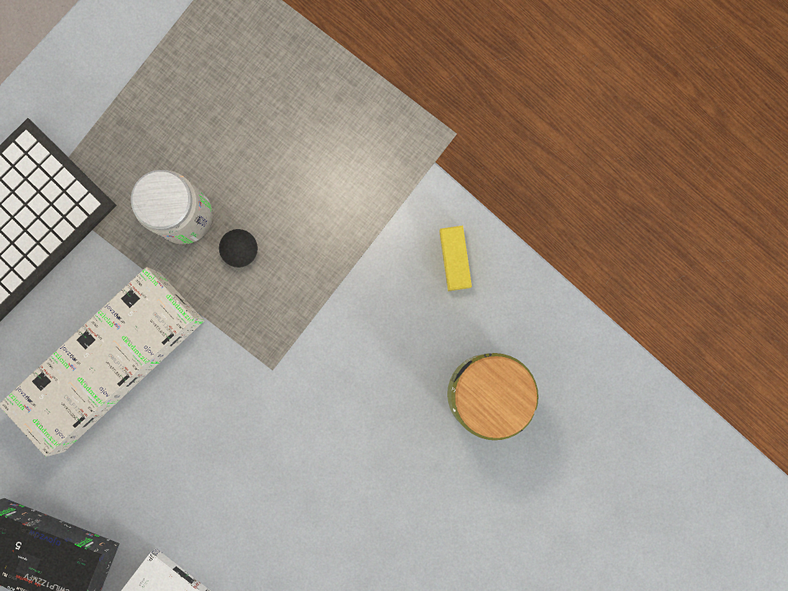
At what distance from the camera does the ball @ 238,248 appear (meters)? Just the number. 1.24
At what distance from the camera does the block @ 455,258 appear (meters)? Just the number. 1.25
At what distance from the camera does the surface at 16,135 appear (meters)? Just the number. 1.27
